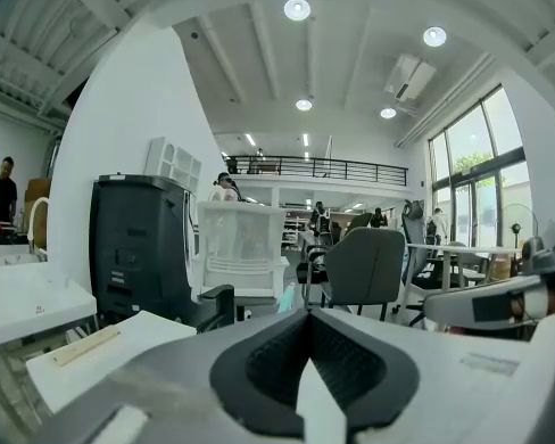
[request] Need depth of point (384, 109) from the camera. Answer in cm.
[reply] About 376.4 cm.
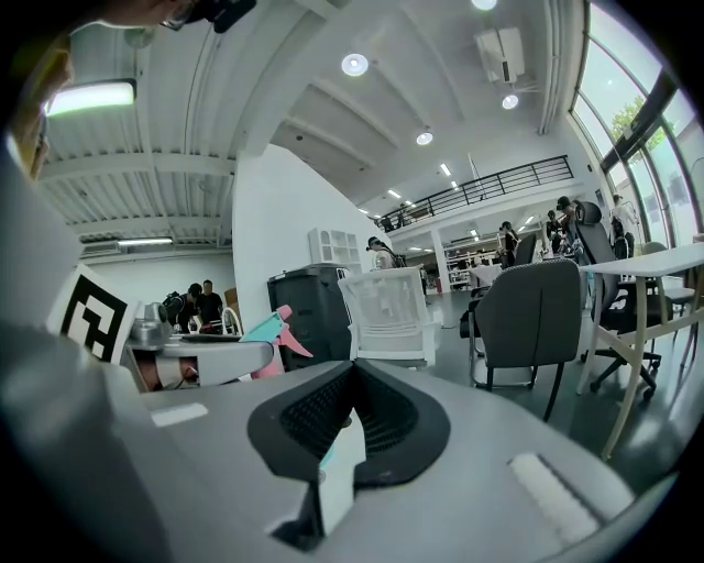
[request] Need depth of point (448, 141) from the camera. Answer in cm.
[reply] About 395.3 cm.
